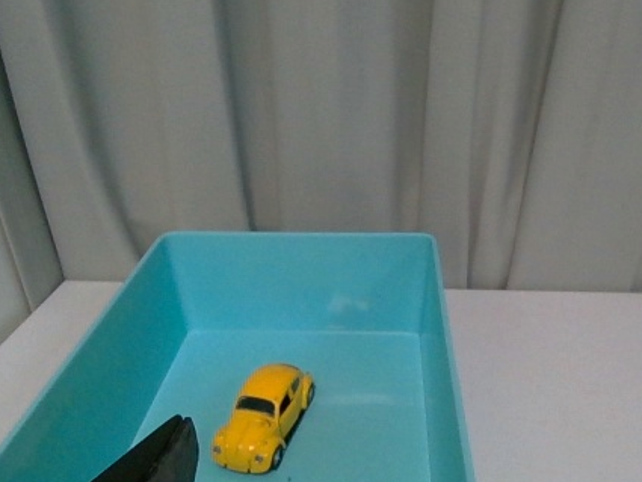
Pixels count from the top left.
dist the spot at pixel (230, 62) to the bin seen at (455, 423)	15.2 inches
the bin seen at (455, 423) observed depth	12.1 inches
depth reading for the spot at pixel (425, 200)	22.3 inches
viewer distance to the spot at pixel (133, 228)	25.1 inches
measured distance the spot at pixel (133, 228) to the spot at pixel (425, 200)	11.7 inches
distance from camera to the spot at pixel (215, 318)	22.7 inches
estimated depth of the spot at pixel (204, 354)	21.5 inches
